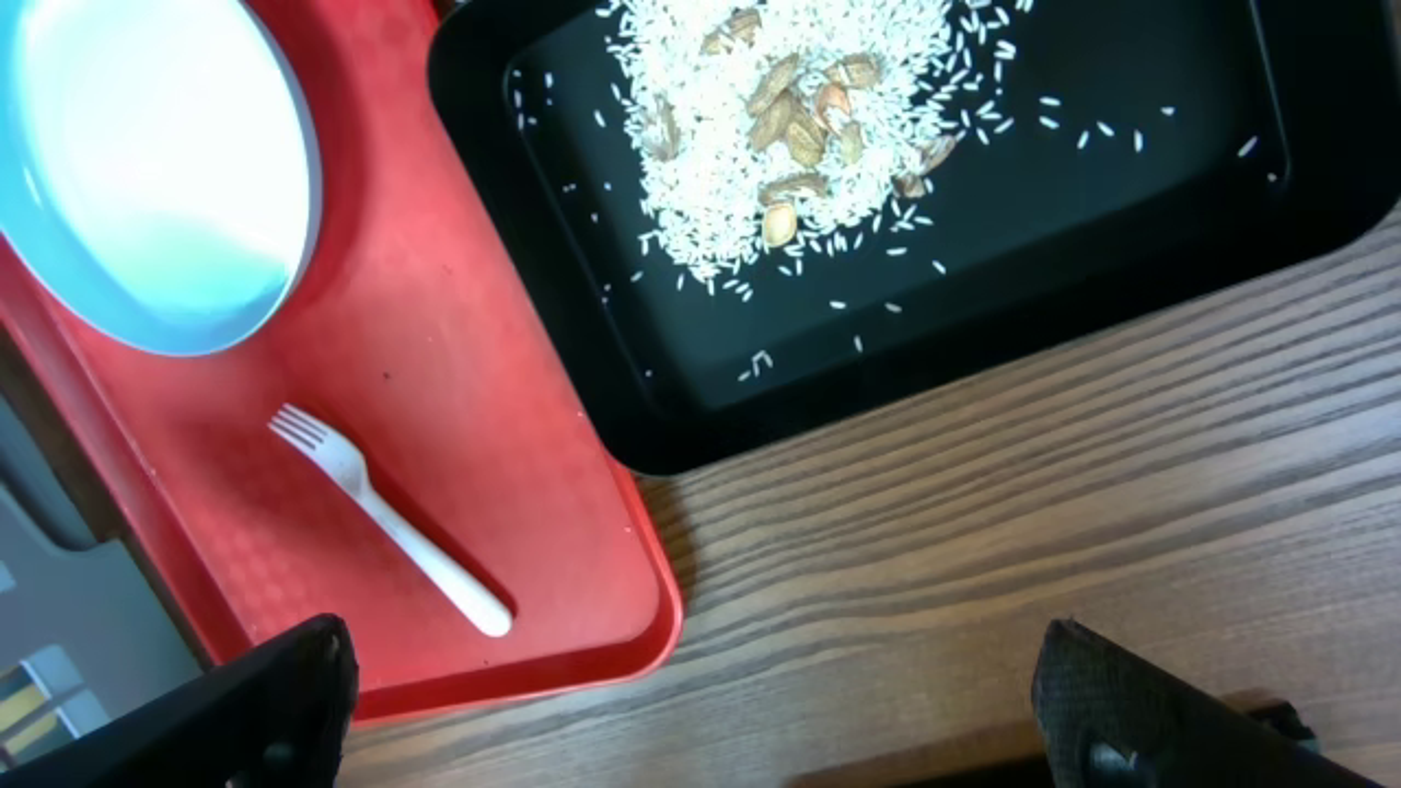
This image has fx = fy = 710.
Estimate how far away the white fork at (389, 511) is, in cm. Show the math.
Actual span ≈ 16.1 cm
Edge pixels: (283, 409), (510, 628)
Span in pixels = √((510 − 283)² + (628 − 409)²) = 315 px
Depth = focal length × actual span / span in pixels = 710 × 16.1 / 315 = 36.3 cm
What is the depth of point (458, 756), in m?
0.417
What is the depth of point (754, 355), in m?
0.297
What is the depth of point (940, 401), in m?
0.288
